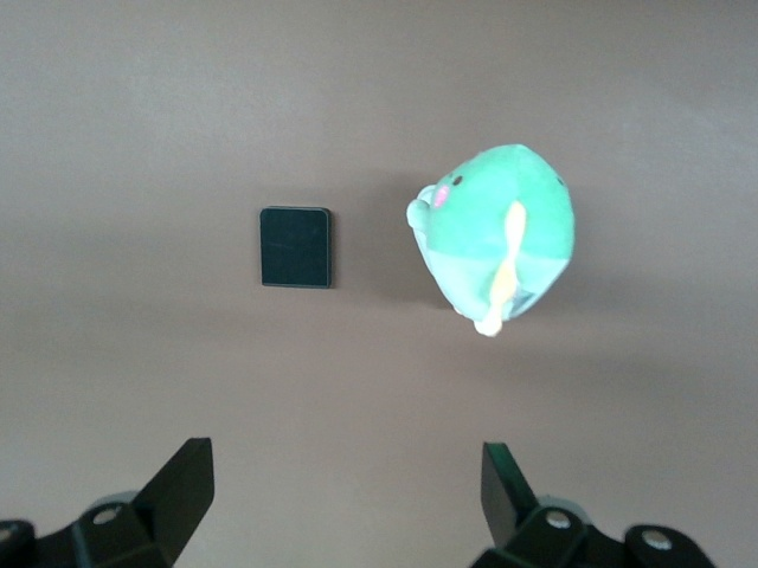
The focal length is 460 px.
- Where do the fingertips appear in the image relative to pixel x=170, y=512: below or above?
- The fingertips appear above pixel x=170, y=512 in the image.
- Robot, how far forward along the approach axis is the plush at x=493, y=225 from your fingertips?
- About 0.143 metres.
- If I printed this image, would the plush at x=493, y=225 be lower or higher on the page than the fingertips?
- The plush at x=493, y=225 is higher in the image.
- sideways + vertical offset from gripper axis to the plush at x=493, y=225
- The in-plane displacement from the gripper axis to the plush at x=493, y=225 amounts to 0.084 metres right and 0.083 metres up.
